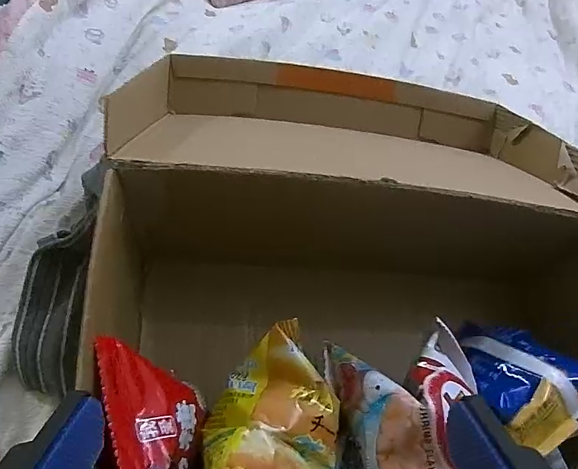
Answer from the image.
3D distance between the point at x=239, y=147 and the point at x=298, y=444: 14.5 cm
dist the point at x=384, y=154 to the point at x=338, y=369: 12.5 cm
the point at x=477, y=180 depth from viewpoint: 23.6 cm
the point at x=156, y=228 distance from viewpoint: 23.2 cm
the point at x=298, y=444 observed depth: 17.8 cm
